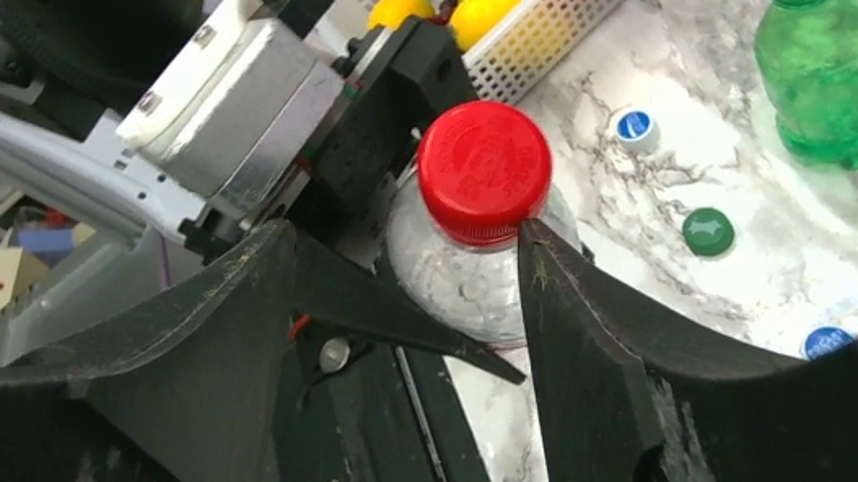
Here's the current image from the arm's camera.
To fill a windowsill from end to end, which would you need a greater number of, the green cap at (707, 227) or the green bottle at (822, 41)? Answer: the green cap
A shout from the camera bounces off each object. Which of the red cap at (485, 162) or the green bottle at (822, 41) sends its echo back quicker? Answer: the red cap
A robot reported the green bottle at (822, 41) as the more distant object compared with the red cap at (485, 162). Was that report accurate? Answer: yes
After rotating the picture a whole turn, is the green cap at (707, 227) on the left or right of the red cap at (485, 162)? Answer: right
Seen from in front of a backlit sign showing this photo, does the green cap at (707, 227) appear to the right or left of the red cap at (485, 162)? Answer: right
Could the robot's hand more easily wrap fully around the green cap at (707, 227) than around the green bottle at (822, 41)? Answer: yes
